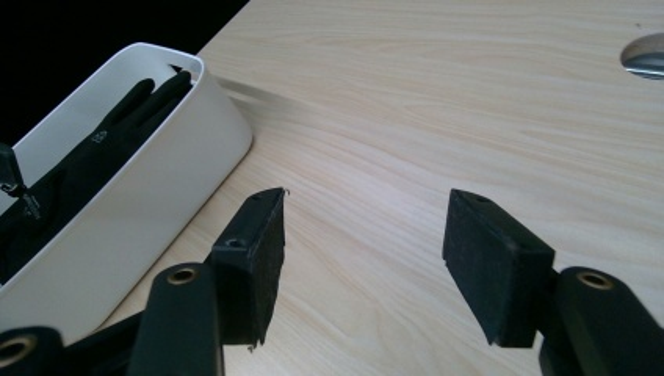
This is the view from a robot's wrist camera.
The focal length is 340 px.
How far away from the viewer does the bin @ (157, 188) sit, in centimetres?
Roughly 29.0 cm from the viewpoint.
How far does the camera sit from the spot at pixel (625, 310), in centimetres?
Approximately 5.7 cm.
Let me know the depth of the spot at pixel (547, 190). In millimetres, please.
I'd say 227 mm.
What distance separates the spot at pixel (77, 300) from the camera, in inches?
Approximately 10.9 in.
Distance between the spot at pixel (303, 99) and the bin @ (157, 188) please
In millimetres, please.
I'd say 177 mm.
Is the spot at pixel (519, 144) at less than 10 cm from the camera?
No.
